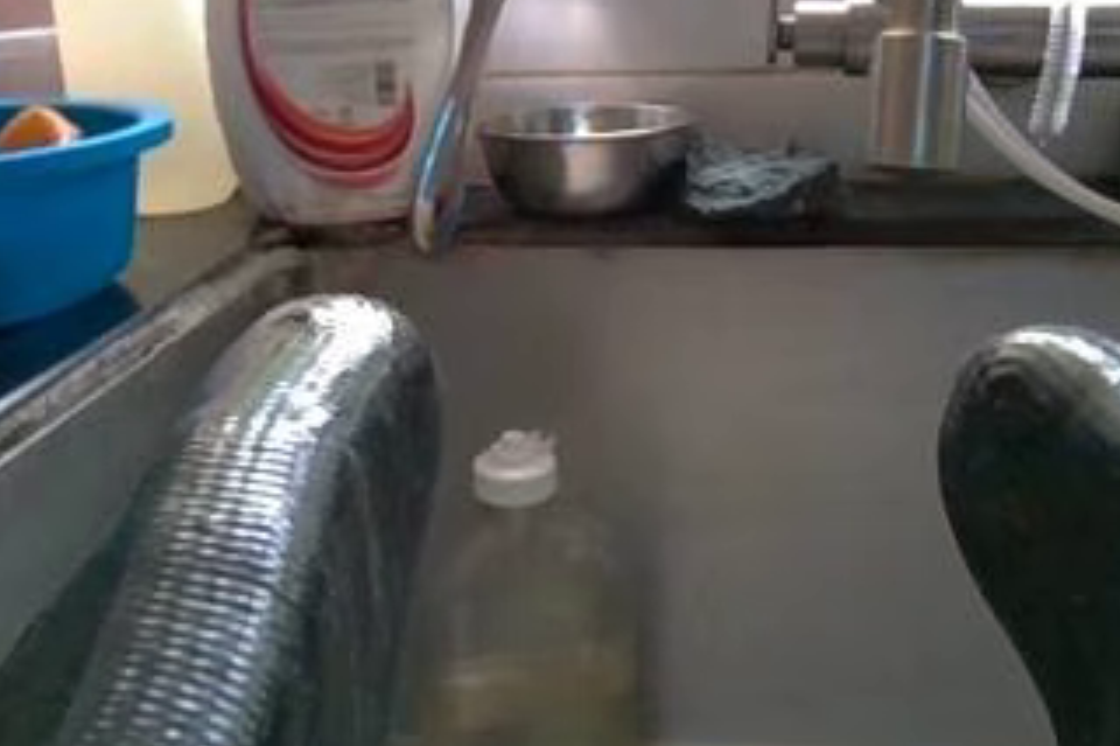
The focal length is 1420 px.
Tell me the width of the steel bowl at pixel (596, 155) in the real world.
3 inches
